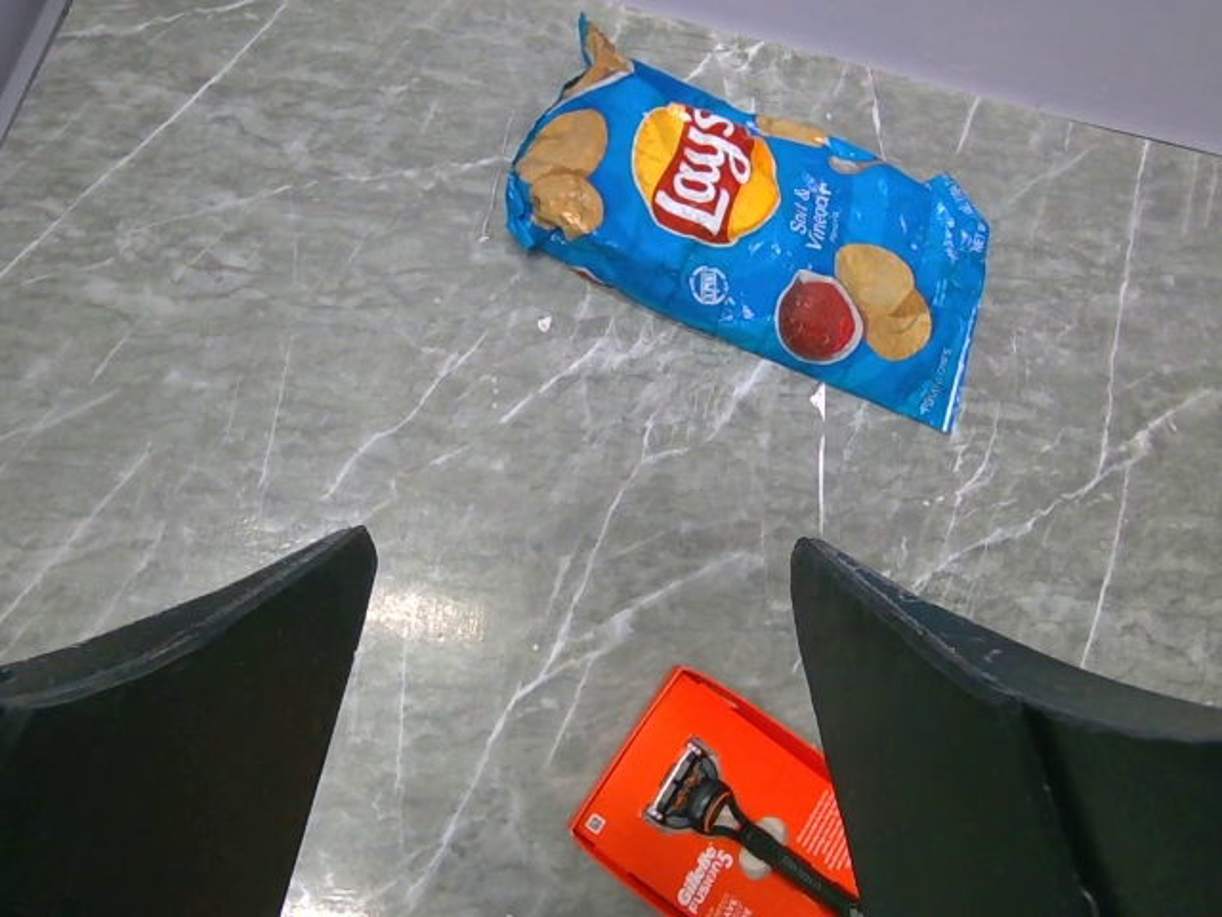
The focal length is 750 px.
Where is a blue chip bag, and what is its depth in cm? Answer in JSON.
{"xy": [753, 228], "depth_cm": 45.2}
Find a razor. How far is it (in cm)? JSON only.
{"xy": [694, 801], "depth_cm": 36.5}
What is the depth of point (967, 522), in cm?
45.8
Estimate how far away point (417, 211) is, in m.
0.46
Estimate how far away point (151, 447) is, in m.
0.39
